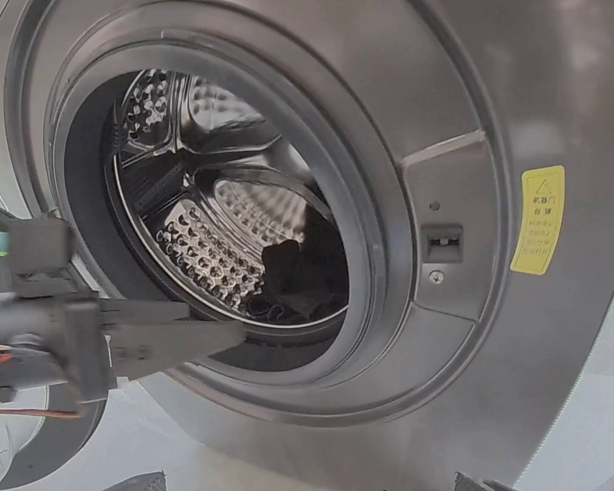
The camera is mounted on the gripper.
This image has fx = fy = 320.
The spot at (427, 332) lies at roughly 194 millimetres from the camera.
Comparing the spot at (492, 163) with the spot at (513, 350), the object at greater depth is the spot at (513, 350).
In camera coordinates, the spot at (138, 462) has a depth of 562 millimetres.
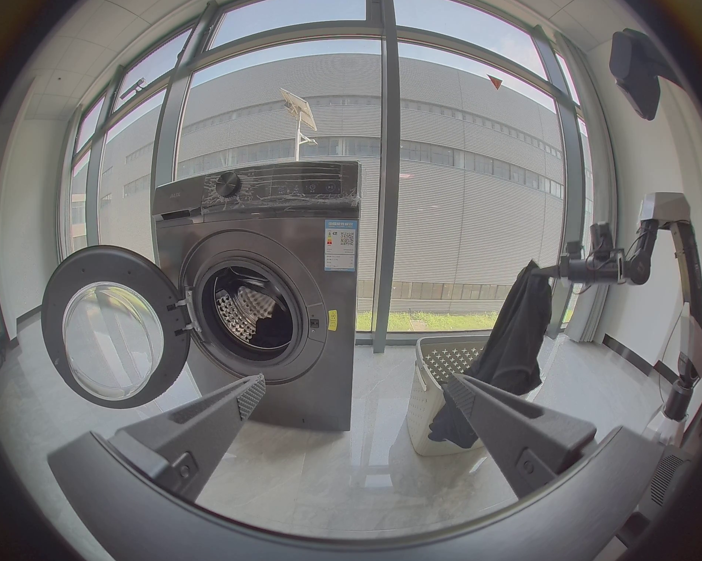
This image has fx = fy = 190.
The spot at (257, 235) lies at roughly 403 millimetres from the camera.
Comparing the spot at (498, 286) with the spot at (489, 130), the object at greater depth is the spot at (498, 286).
In camera coordinates, the spot at (262, 273) has a depth of 429 millimetres.
